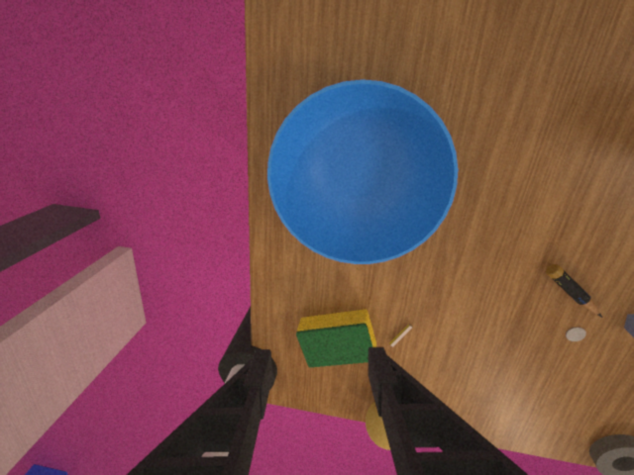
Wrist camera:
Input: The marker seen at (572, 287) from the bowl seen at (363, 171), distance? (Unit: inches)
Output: about 10.5 inches
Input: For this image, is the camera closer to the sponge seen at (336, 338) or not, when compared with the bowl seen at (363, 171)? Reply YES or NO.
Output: NO
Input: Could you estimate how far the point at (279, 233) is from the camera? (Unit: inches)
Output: about 17.0 inches
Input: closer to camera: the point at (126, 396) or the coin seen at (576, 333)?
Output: the coin seen at (576, 333)
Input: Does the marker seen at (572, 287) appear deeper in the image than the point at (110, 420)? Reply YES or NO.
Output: NO
